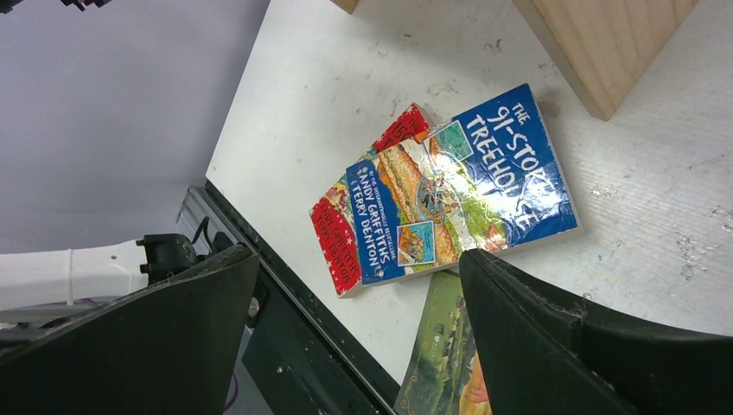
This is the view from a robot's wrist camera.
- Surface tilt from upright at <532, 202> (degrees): 88
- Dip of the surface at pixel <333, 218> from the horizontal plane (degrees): 1
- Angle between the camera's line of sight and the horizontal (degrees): 47
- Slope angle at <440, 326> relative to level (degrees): 1
